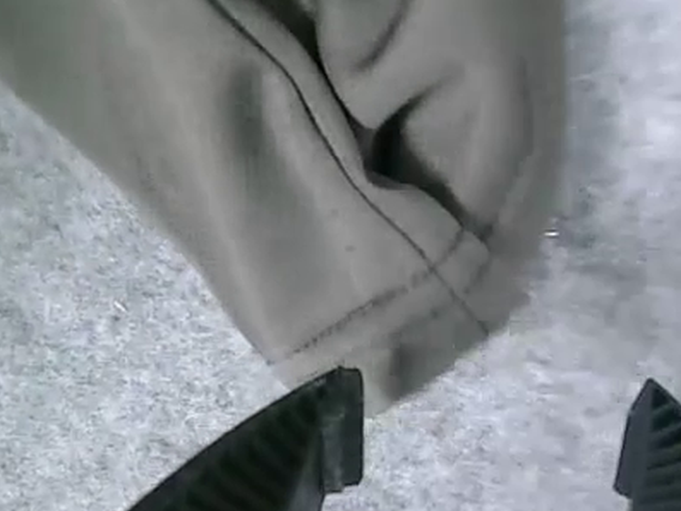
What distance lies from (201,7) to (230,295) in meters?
0.070

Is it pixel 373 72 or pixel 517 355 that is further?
pixel 517 355

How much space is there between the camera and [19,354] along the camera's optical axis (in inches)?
8.43

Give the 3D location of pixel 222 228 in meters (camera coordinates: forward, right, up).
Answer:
(0.179, -0.027, 0.006)

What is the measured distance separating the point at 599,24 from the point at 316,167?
6.8 centimetres

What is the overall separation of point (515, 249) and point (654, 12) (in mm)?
61

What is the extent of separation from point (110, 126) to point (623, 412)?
0.148 metres

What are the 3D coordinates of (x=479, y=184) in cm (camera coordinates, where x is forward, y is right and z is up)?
(17.0, 3.1, 1.6)

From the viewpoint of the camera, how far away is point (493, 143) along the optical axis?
6.55 inches

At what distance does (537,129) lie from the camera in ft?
0.567

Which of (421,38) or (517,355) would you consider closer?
(421,38)

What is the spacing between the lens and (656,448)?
0.104 metres

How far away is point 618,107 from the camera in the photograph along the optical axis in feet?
0.558

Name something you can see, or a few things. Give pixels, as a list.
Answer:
- olive shirt [349,144]

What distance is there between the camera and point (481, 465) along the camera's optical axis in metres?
0.216

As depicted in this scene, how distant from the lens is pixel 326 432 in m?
0.119

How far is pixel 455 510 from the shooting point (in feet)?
0.734

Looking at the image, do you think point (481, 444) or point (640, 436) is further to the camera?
point (481, 444)
